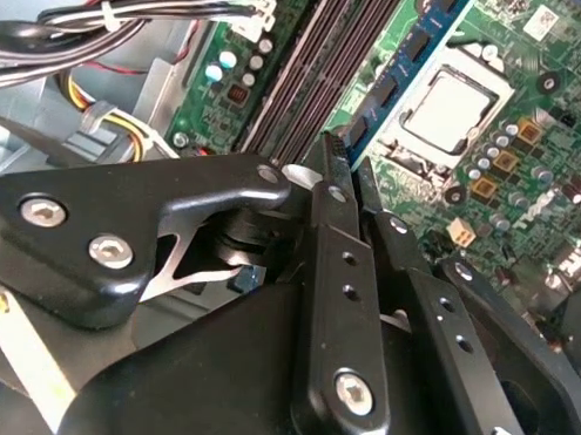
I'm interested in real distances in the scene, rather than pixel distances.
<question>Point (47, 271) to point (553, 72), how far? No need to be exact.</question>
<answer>0.24 m.</answer>
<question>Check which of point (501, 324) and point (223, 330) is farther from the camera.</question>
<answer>Point (501, 324).</answer>
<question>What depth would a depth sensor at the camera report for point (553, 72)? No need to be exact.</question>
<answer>0.22 m.</answer>
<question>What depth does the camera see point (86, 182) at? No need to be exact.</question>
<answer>0.09 m.</answer>
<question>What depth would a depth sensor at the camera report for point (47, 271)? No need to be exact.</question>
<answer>0.07 m.</answer>
